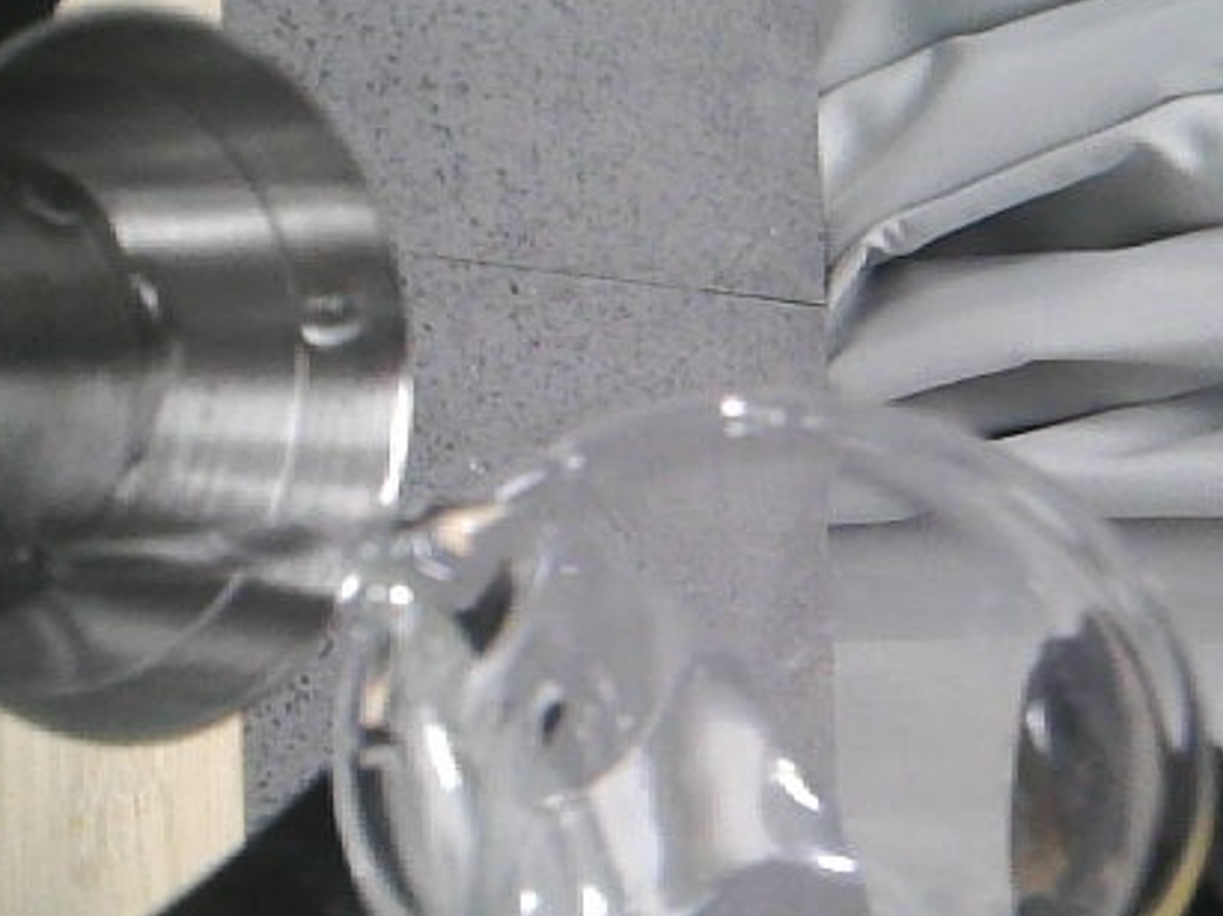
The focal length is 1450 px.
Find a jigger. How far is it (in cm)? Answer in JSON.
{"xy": [111, 328], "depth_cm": 10.4}
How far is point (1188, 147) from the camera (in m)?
0.49
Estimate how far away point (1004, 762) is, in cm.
12.7
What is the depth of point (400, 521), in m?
0.11
